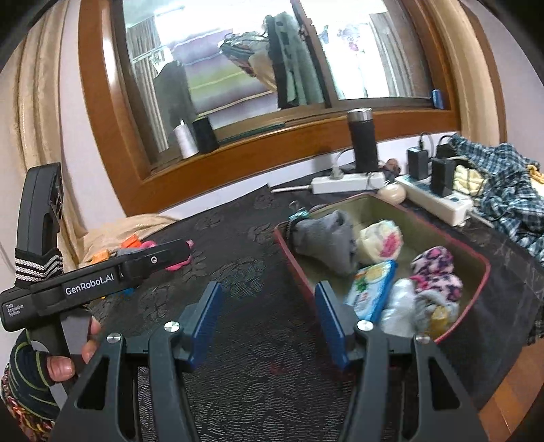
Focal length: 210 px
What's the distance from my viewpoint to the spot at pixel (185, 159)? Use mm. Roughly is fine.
579
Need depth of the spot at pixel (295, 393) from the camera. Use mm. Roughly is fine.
148
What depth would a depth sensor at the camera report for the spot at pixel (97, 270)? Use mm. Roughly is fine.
87
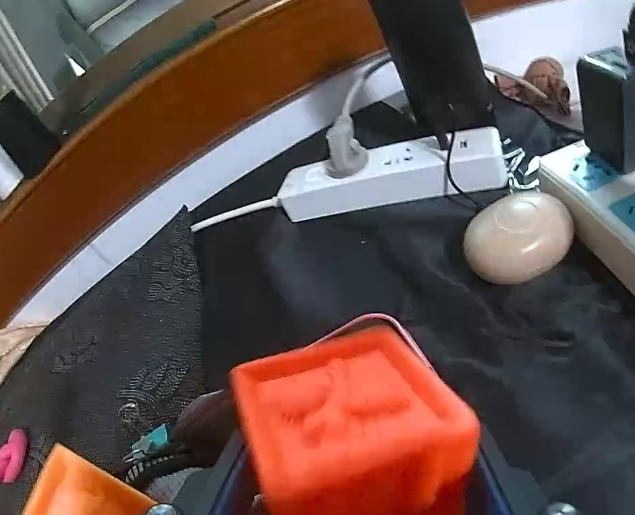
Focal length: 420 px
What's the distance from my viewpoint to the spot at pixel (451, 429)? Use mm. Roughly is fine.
85
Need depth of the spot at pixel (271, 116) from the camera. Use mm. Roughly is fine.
470
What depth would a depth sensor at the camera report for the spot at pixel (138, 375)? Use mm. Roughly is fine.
315
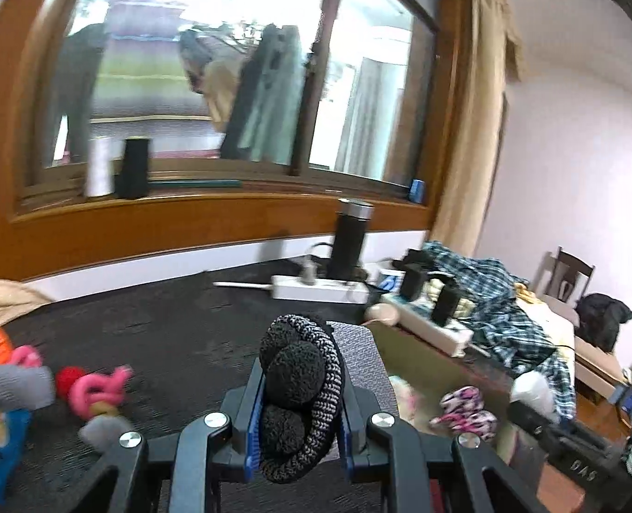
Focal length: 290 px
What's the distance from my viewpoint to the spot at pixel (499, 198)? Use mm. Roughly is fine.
2189
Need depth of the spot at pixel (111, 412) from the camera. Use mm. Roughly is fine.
175
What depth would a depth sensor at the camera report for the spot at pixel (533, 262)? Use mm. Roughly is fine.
2009
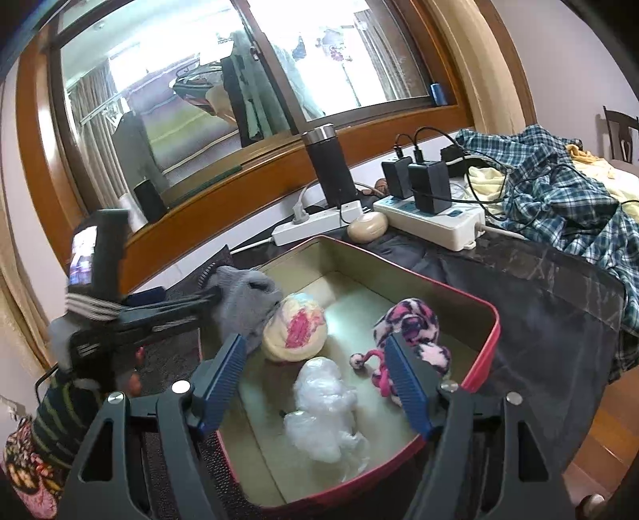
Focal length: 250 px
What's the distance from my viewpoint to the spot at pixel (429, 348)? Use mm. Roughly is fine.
135
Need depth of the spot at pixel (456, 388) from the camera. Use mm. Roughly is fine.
69
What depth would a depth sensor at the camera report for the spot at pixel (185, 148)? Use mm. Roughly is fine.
1329
